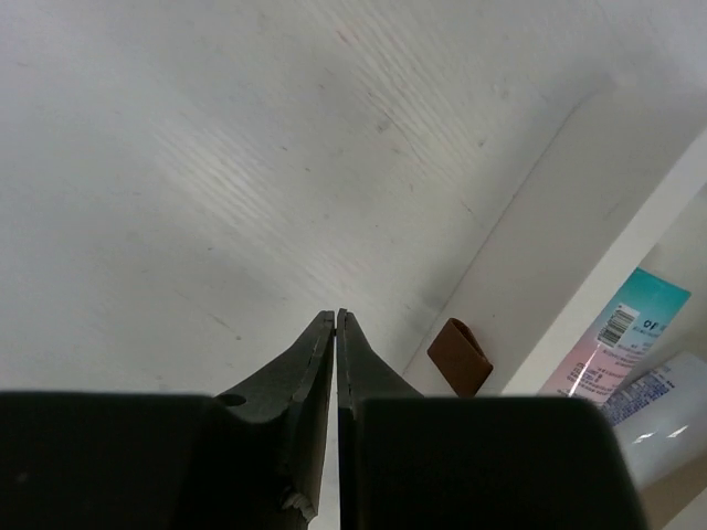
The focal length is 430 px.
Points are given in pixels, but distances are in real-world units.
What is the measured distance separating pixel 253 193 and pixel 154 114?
0.179 ft

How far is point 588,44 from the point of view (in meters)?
0.188

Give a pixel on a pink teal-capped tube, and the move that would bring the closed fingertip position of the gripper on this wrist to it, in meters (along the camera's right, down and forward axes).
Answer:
[624, 331], offset (0.125, 0.010, 0.038)

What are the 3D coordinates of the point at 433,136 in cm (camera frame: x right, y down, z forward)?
(3.7, -6.3, 20.0)

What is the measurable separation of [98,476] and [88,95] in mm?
204

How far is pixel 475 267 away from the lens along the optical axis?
22.3 centimetres

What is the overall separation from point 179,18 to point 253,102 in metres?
0.043

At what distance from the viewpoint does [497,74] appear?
0.628 feet

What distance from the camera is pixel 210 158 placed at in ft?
0.654

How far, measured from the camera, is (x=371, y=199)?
21.1 cm

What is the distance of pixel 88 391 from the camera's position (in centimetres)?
25.4

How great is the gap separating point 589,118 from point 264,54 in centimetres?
14.6

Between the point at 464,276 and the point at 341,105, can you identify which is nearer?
the point at 341,105

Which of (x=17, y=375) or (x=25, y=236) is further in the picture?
(x=17, y=375)

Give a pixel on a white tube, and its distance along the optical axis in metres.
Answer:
(663, 411), 0.218 metres

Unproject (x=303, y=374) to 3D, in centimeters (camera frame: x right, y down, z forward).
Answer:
(-1.1, 2.1, 9.0)

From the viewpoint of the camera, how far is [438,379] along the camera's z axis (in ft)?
0.700

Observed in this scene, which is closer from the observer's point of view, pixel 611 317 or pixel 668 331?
pixel 611 317

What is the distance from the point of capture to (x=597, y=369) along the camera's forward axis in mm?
195
